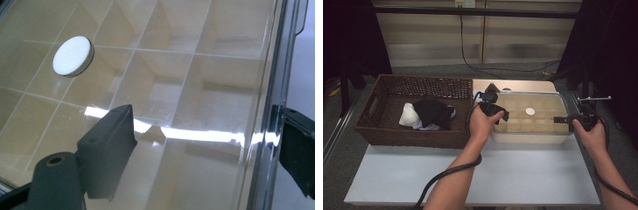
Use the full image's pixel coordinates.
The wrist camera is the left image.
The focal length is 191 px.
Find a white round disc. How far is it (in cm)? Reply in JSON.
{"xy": [73, 55], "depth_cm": 14.7}
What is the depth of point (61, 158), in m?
0.065
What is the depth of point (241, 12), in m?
0.172
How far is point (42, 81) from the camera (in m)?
0.211
